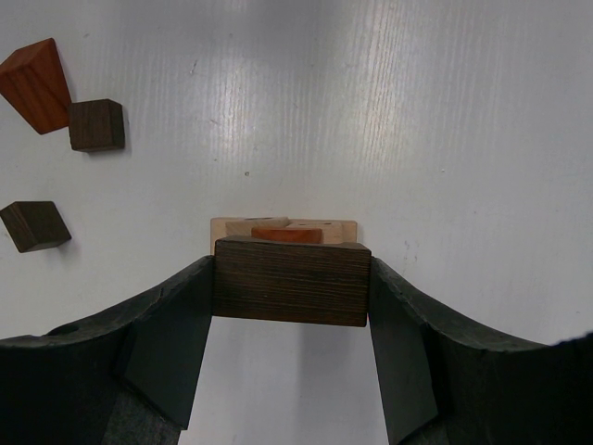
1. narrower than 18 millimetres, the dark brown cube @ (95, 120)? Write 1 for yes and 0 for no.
0
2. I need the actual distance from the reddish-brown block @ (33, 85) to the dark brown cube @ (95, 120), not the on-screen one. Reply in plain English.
41 millimetres or so.
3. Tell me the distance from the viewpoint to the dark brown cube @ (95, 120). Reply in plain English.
It's roughly 227 millimetres from the lens.
